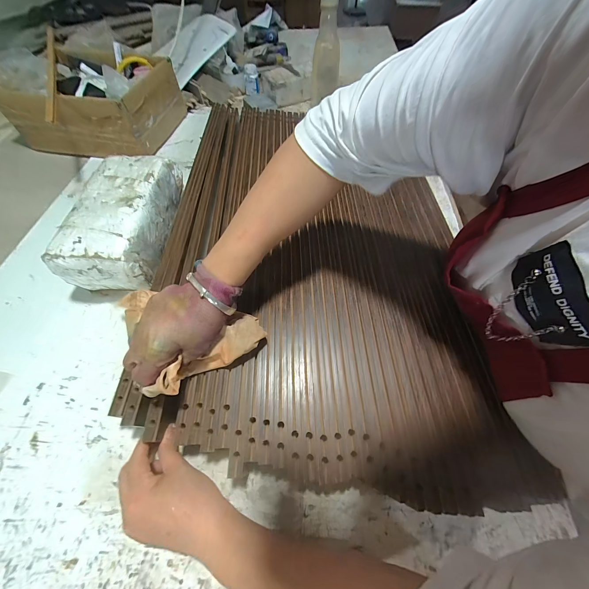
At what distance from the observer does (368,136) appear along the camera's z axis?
0.221m

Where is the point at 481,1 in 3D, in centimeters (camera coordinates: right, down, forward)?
(11.8, -18.5, 15.7)

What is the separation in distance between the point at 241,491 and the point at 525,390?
304mm

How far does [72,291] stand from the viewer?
41.1cm

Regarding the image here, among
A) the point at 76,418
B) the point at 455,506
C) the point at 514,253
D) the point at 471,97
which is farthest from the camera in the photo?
the point at 76,418

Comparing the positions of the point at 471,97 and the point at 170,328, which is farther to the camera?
the point at 170,328

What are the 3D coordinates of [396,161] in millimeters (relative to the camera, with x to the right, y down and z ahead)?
(96, -125, 234)

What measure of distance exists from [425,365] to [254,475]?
240 millimetres

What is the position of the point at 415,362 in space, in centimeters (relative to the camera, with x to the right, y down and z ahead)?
(14.7, 8.3, 30.3)

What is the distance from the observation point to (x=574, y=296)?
0.530 ft

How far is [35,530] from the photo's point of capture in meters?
0.263

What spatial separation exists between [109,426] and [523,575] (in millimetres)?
410

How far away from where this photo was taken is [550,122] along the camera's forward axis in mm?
141

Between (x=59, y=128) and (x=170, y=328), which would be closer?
(x=170, y=328)

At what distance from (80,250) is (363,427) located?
413mm

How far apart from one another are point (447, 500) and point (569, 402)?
143 millimetres

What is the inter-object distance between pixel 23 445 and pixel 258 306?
331 mm

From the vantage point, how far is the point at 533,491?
0.236 metres

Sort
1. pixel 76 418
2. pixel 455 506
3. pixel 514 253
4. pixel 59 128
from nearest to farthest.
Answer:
pixel 514 253 < pixel 455 506 < pixel 76 418 < pixel 59 128

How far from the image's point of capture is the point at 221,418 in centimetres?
27.9

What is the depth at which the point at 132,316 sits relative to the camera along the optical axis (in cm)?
31.8

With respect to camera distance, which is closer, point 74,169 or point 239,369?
point 239,369

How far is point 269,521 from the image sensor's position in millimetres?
265
